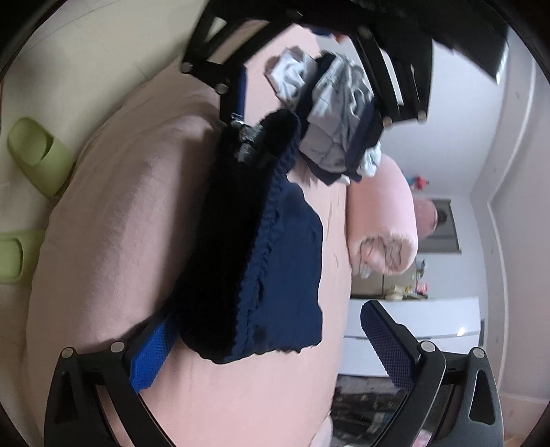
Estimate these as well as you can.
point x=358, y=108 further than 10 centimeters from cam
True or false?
True
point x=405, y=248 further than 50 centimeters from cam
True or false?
True
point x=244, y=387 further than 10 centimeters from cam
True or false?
True
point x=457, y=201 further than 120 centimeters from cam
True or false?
True
